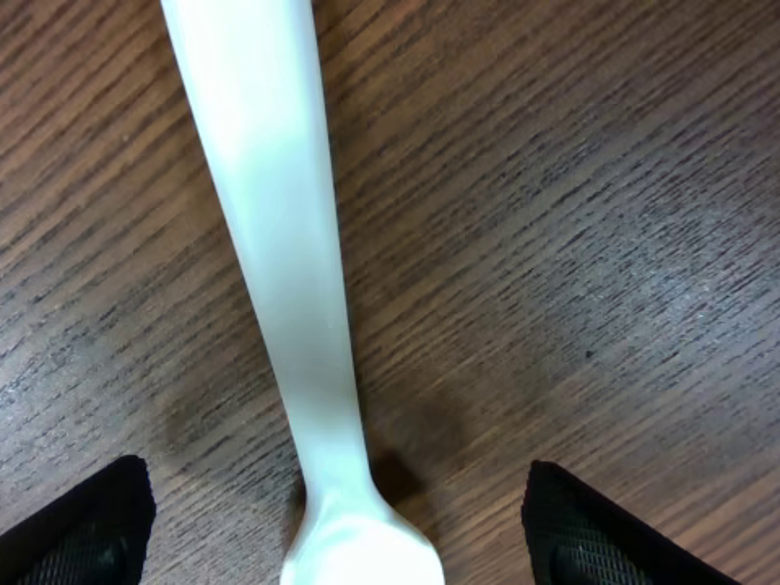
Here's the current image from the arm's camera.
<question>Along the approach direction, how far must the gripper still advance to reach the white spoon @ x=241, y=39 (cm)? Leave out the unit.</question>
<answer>2</answer>
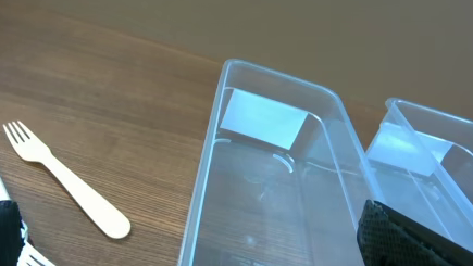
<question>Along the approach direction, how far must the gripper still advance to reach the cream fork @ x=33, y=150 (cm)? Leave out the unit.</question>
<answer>20</answer>
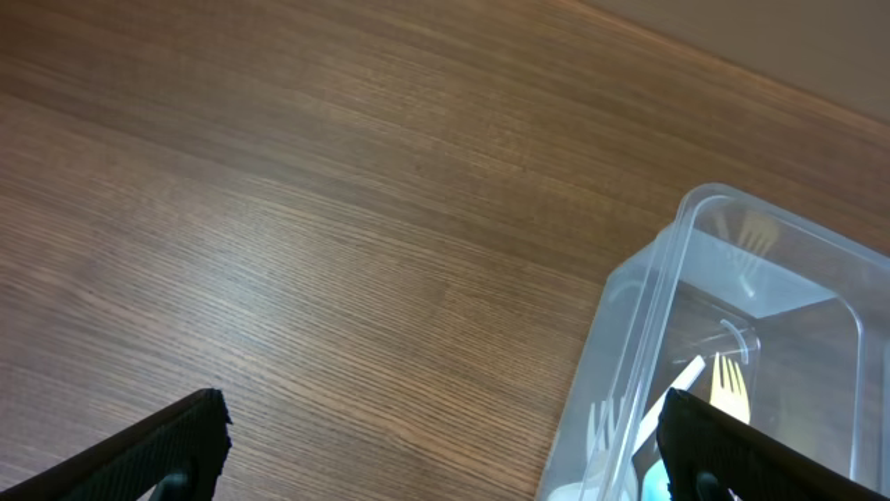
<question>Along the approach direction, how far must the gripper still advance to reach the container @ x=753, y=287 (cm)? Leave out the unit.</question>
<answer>17</answer>
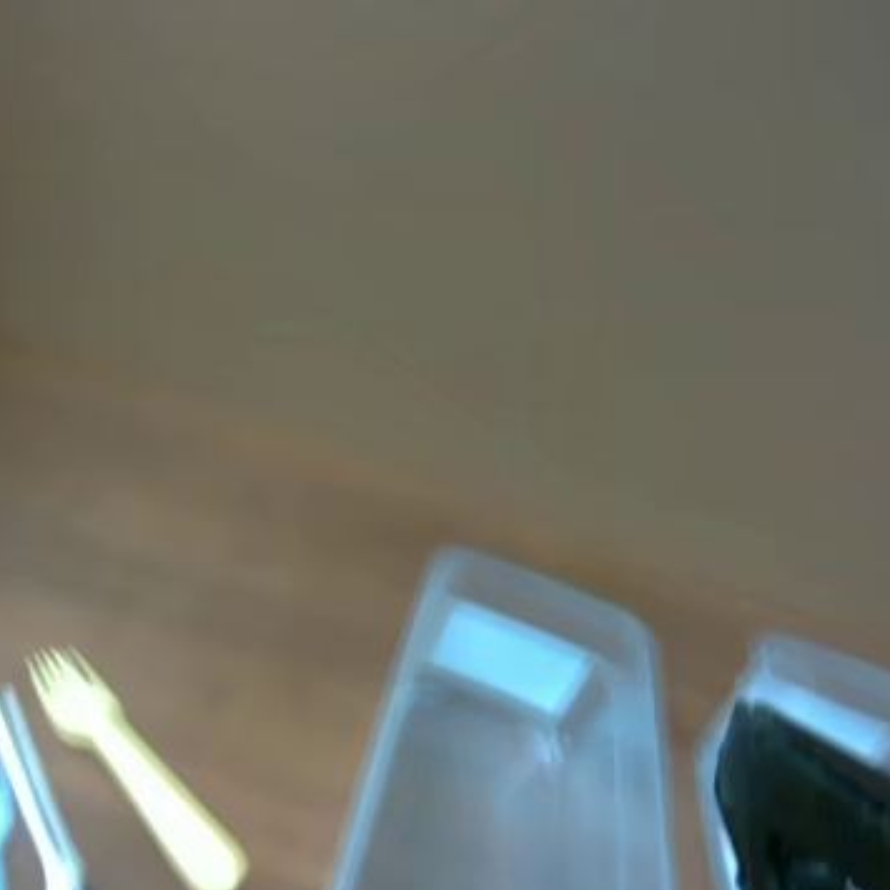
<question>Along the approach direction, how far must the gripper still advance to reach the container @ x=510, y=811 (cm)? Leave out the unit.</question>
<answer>25</answer>
